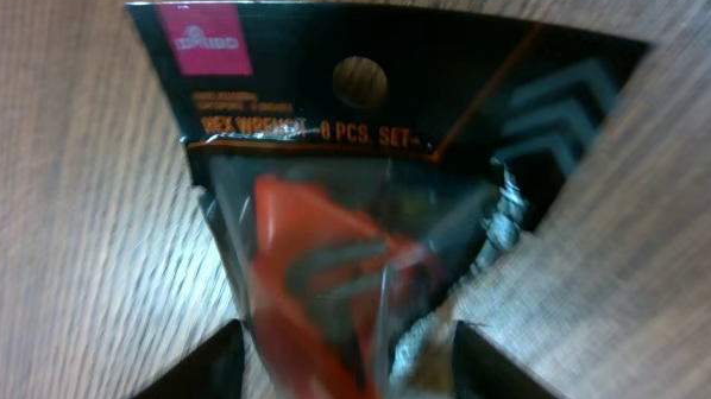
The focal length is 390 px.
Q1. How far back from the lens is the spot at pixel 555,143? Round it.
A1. About 3 inches.

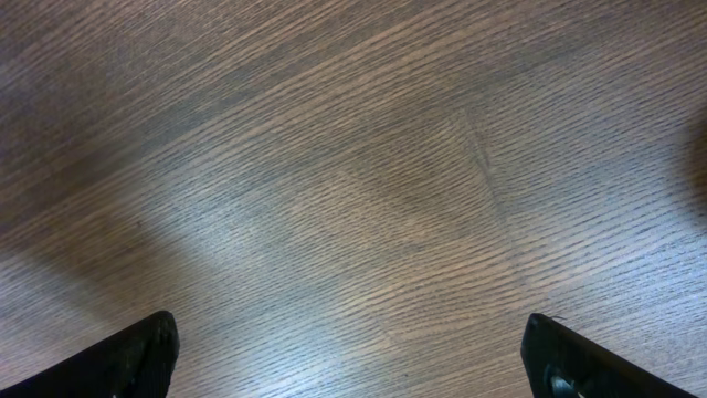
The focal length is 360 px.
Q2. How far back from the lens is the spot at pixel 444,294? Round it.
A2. About 7 inches.

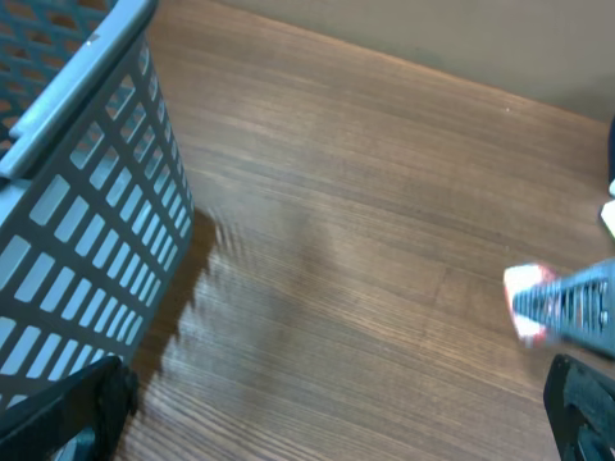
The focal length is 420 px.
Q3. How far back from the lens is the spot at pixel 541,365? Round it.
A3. About 16 inches.

